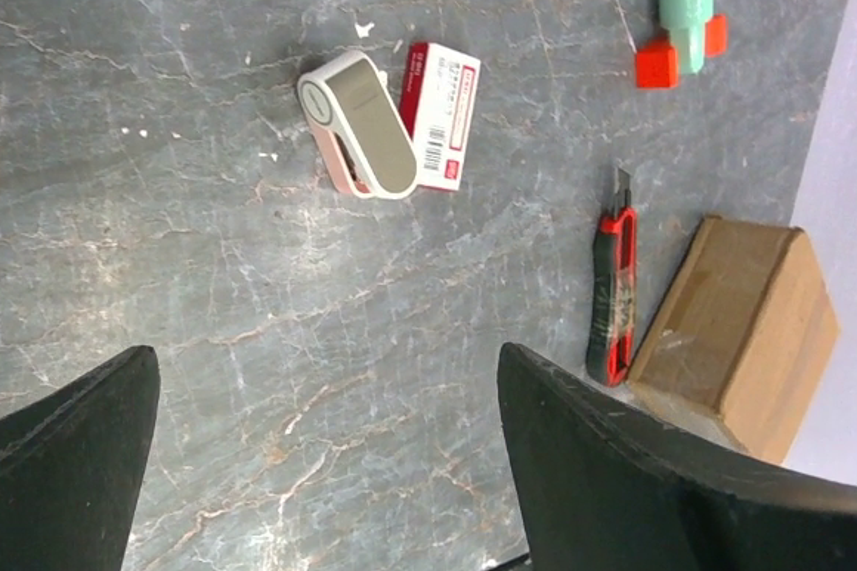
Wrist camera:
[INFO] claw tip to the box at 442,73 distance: 0.21 metres
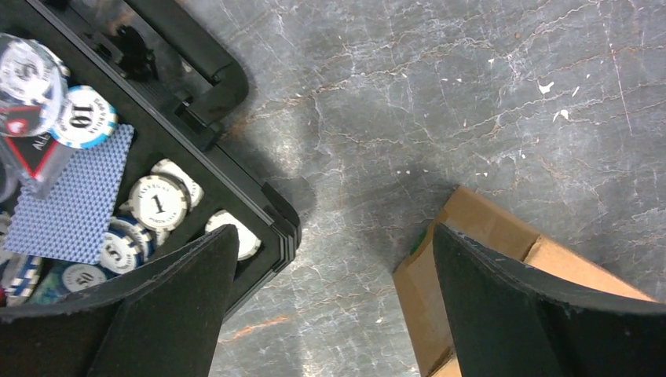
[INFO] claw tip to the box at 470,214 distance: 0.11 metres
